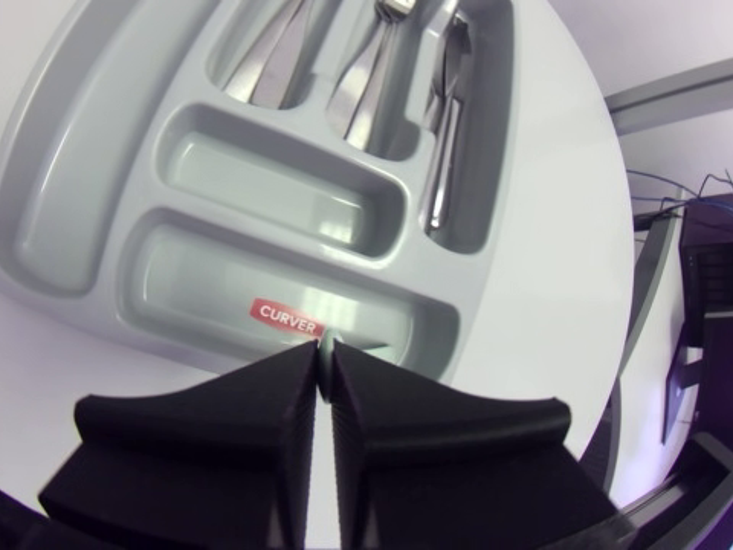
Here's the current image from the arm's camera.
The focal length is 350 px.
The knife at (x=448, y=138) is at a depth of 0.240 m.
Seen from the camera, of point (x=165, y=165) and point (x=593, y=231) the further one is point (x=593, y=231).
distance from point (x=457, y=359) to the knife at (x=448, y=138) is roughly 0.157 m
The z-distance from the camera to point (x=240, y=307) is 0.179 m.
In the real scene, point (x=165, y=165) and point (x=240, y=307) are separated by 0.085 m, point to point.
Point (x=86, y=239) has a depth from the camera of 0.141 m.
Seen from the camera, point (x=616, y=184) lies at a depth of 0.402 m.
The distance between the lens and point (x=182, y=300) is 0.164 m.
